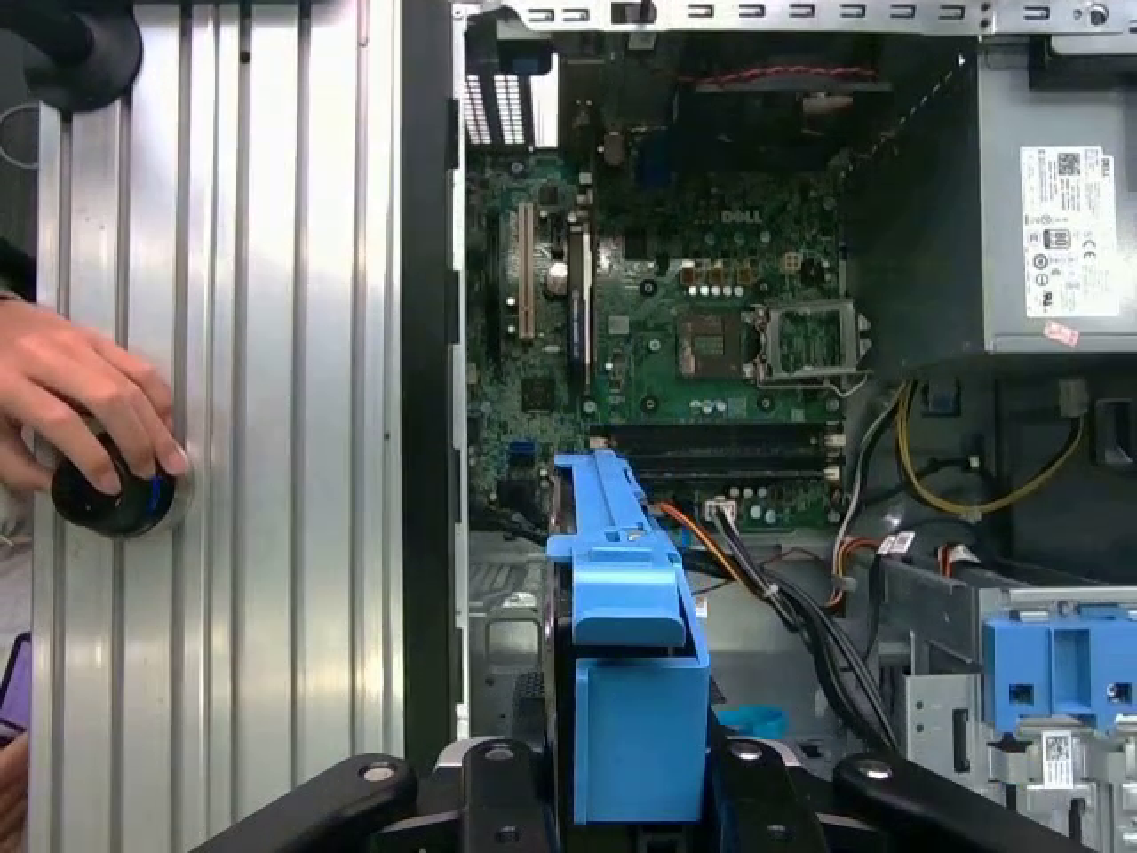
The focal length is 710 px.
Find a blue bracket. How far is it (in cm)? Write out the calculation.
Location: (1063, 665)
Opposite edges: (1059, 617), (1061, 715)
Size in pixels = √((1061 - 1059)² + (715 - 617)²) = 98 px
Real size ≈ 4.1 cm
Depth = focal length · real size / size in pixels = 710 · 4.1 / 98 = 29.7 cm
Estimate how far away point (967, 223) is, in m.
0.326
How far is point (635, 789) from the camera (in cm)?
10.8
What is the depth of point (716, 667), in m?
0.455
